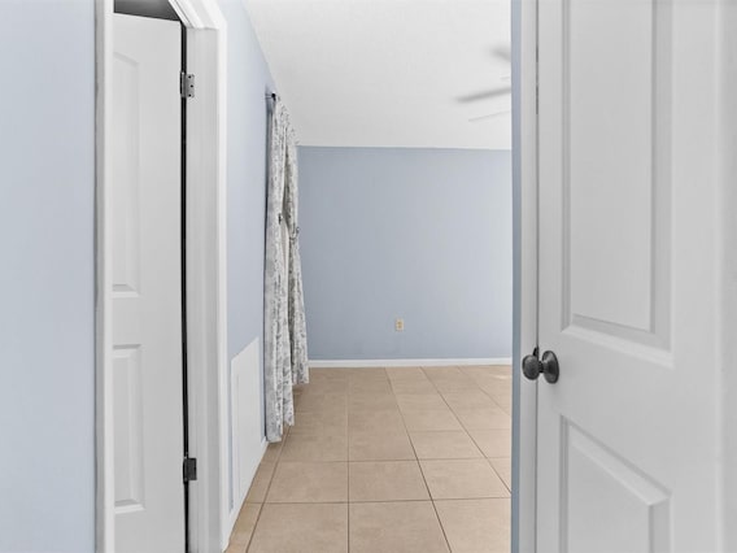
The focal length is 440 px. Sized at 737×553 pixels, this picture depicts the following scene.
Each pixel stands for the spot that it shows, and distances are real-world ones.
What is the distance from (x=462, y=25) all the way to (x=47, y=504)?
278cm

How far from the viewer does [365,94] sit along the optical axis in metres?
3.55

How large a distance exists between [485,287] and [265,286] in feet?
10.2

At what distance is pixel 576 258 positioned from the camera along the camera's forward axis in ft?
2.96

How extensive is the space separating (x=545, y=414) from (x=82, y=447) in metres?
0.98

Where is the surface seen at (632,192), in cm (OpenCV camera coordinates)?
(43, -14, 73)

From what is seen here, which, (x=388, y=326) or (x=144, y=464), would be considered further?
(x=388, y=326)

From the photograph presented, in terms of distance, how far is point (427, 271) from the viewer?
16.8 ft

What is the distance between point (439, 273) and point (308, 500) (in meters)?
3.35

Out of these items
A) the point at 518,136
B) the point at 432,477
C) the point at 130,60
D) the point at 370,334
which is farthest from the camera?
the point at 370,334

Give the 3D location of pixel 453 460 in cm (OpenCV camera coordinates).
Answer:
(51, 109, 263)

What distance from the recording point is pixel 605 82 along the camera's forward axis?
0.80 metres

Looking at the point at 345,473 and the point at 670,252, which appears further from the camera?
the point at 345,473

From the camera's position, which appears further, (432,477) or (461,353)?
(461,353)

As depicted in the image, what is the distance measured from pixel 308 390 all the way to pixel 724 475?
3.79 meters

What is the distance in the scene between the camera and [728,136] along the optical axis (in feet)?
1.77

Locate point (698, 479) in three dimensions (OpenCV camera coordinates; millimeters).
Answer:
(433, 266, 582)

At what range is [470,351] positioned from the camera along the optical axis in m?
5.12

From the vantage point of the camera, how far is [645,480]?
702mm

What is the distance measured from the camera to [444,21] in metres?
2.49

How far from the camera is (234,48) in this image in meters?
2.04

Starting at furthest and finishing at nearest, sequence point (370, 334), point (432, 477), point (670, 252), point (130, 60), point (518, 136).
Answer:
point (370, 334) > point (432, 477) > point (130, 60) > point (518, 136) > point (670, 252)

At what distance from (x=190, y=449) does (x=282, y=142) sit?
211 cm
